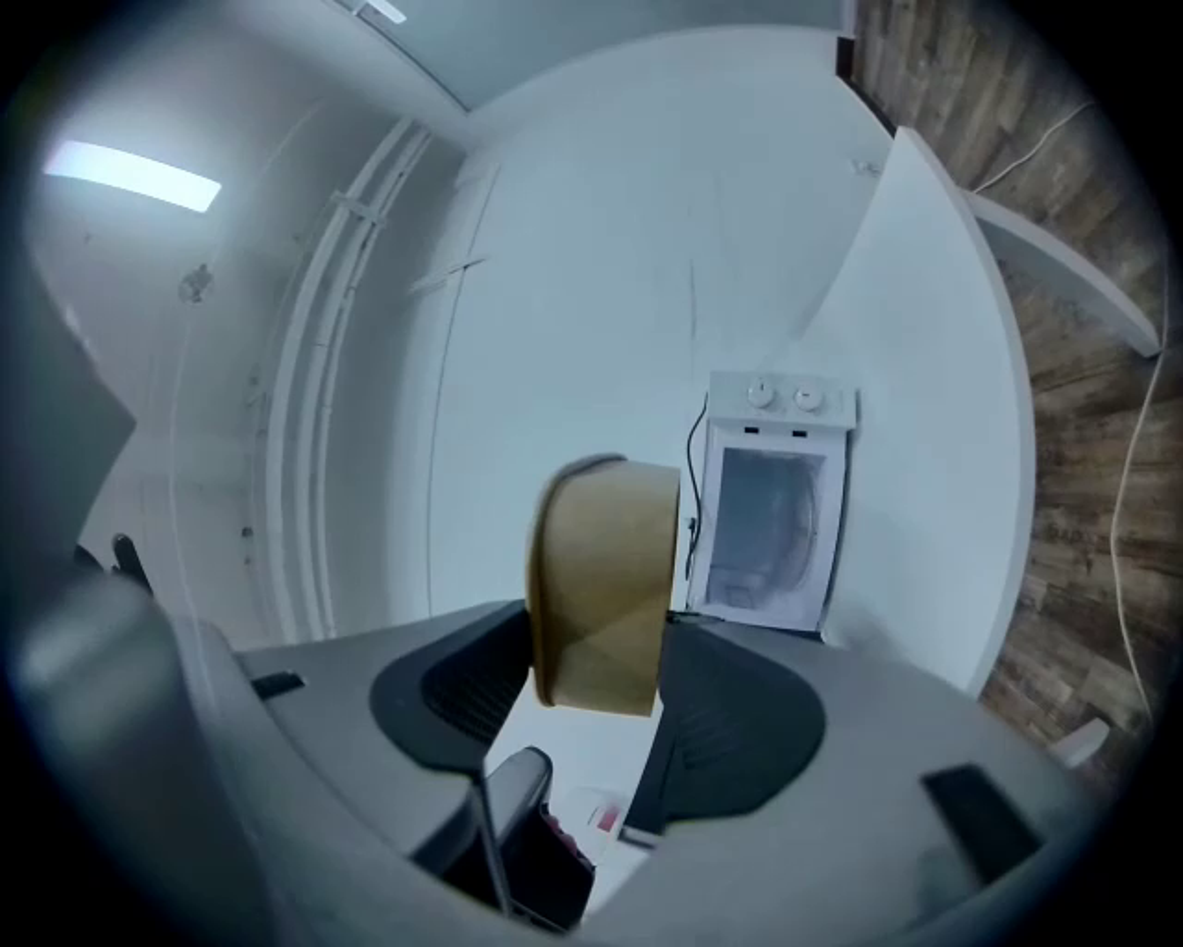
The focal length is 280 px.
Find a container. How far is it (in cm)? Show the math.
Position in the image: (599, 581)
Edge pixels: (527, 574), (670, 592)
Size in pixels = √((670 − 527)² + (592 − 574)²) = 144 px
True size ≈ 4.7 cm
Depth = focal length × true size ÷ size in pixels = 280 × 4.7 ÷ 144 = 9.1 cm
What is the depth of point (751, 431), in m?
0.456
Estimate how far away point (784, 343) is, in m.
0.664
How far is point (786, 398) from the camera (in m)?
0.399
